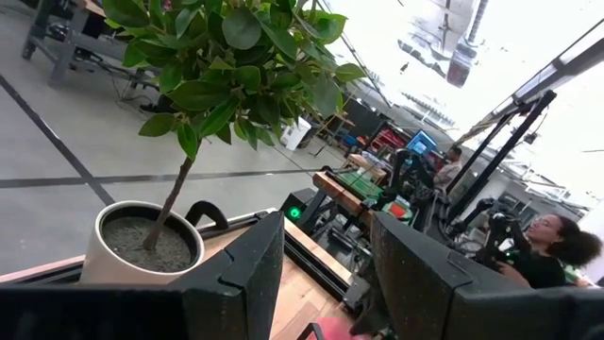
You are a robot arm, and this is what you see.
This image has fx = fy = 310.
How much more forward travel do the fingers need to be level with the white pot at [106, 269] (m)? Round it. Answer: 0.17 meters along the approach axis.
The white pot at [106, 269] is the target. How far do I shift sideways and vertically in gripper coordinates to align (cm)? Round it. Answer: It's 22 centimeters left and 15 centimeters down in the gripper's frame.
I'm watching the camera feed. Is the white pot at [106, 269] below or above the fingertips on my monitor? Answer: In the photo, the white pot at [106, 269] is below the fingertips.
